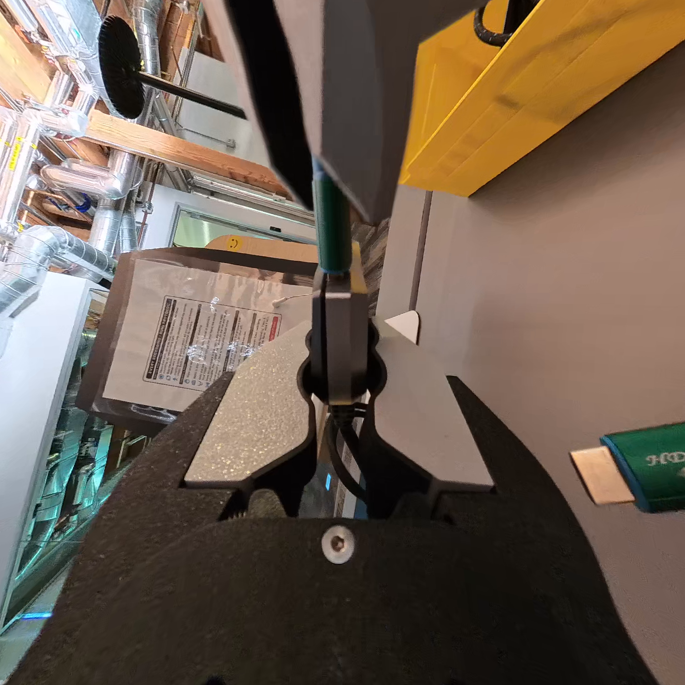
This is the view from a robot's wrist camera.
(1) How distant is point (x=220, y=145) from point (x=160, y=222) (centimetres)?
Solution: roughly 189.0cm
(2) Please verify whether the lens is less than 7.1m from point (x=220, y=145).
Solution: yes
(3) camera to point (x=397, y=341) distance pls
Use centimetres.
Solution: roughly 11.1cm
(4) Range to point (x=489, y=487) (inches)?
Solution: roughly 2.5in
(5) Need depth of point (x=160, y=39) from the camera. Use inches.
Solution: roughly 158.4in
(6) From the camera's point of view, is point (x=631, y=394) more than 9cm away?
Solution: yes
